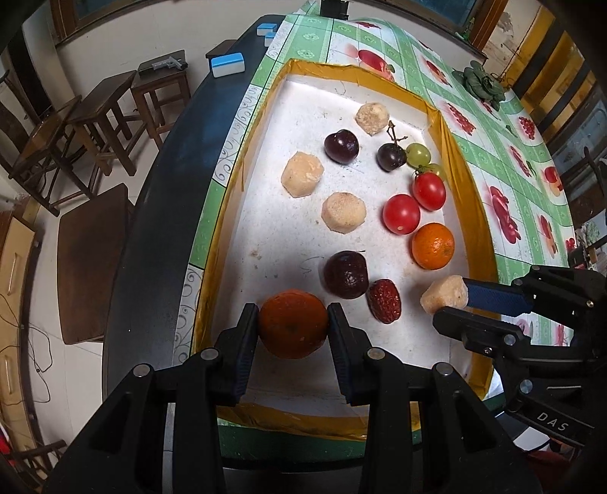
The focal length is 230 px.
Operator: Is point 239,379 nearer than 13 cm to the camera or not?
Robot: yes
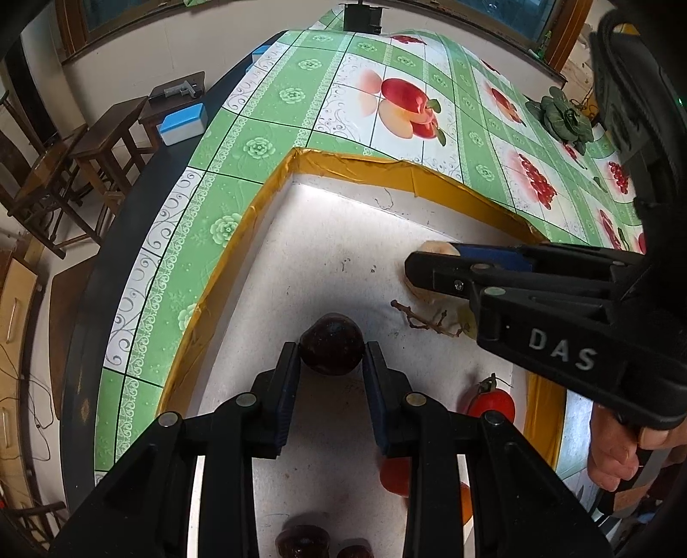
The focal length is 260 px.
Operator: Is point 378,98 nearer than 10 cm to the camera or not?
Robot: no
